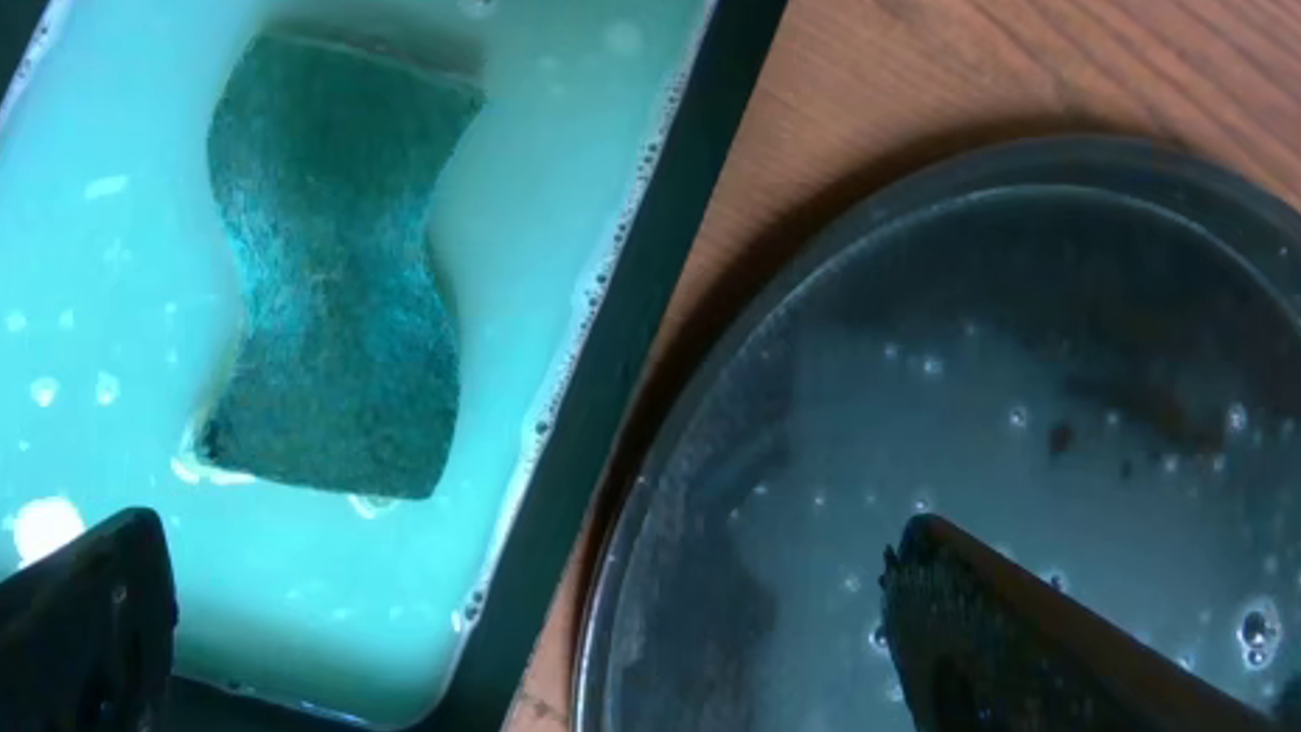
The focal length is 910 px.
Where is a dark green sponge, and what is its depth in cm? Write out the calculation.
Pixel: (340, 122)
Opposite edges: (317, 486), (350, 47)
Span in the image = √((350 − 317)² + (486 − 47)²) = 440 px
Actual span ≈ 11.2 cm
Depth = focal length × actual span / span in the image = 910 × 11.2 / 440 = 23.2 cm
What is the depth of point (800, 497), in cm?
29.8
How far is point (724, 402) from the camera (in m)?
0.285
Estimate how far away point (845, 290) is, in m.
0.296
